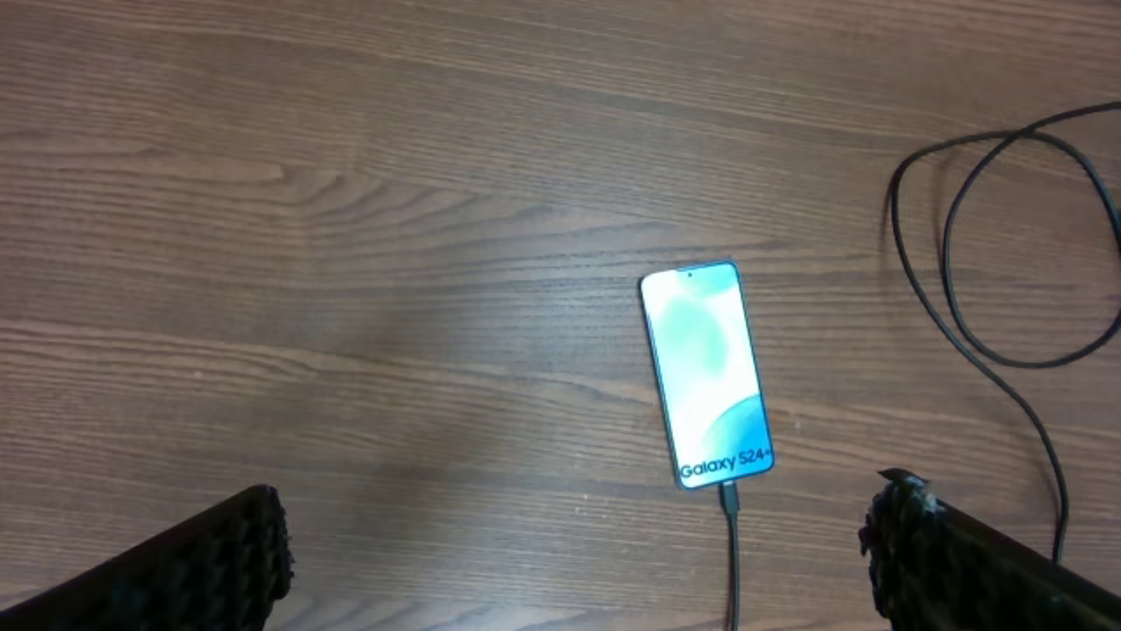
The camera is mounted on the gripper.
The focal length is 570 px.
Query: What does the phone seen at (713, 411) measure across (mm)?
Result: 74 mm
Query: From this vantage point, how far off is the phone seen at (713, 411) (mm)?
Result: 414 mm
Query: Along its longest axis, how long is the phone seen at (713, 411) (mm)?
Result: 158 mm
